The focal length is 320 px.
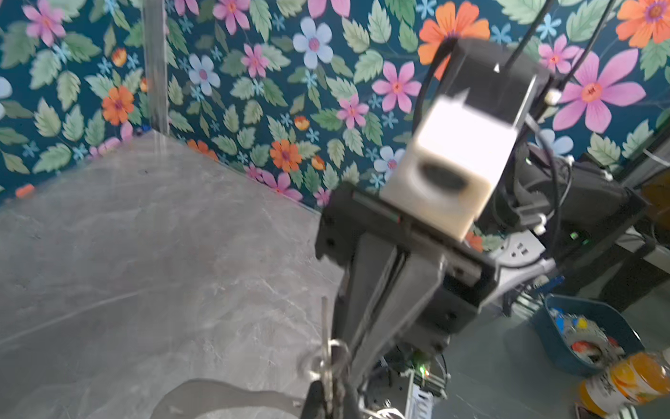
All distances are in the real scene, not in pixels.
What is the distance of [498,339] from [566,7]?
0.602 metres

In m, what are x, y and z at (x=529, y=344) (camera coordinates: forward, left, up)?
(0.728, -0.443, -0.289)

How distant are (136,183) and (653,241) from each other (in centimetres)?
105.6

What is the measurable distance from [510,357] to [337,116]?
2.048 ft

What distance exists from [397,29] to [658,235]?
0.627 metres

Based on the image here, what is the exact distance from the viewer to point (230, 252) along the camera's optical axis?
2.167 feet

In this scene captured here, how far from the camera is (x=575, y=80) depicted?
0.550m

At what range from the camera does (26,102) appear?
0.570 meters

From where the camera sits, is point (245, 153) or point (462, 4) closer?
point (462, 4)

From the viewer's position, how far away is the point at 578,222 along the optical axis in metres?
0.397

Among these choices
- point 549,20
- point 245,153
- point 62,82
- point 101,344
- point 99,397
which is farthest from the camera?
point 245,153

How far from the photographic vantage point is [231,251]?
0.661 m

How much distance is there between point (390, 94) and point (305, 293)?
421 mm

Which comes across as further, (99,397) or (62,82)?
(62,82)

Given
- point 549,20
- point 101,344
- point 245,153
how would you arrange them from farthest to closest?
point 245,153, point 549,20, point 101,344

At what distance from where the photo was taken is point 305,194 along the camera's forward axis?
2.902 feet

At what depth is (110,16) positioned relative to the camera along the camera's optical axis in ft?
2.141

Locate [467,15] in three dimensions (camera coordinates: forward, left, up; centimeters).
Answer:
(55.0, -22.6, 30.9)

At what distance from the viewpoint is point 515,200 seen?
0.252 m

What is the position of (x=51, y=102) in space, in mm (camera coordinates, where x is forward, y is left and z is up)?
(611, 544, 192)

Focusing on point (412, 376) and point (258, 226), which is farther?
point (258, 226)

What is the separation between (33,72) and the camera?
0.564m

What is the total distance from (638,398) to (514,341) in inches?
8.24
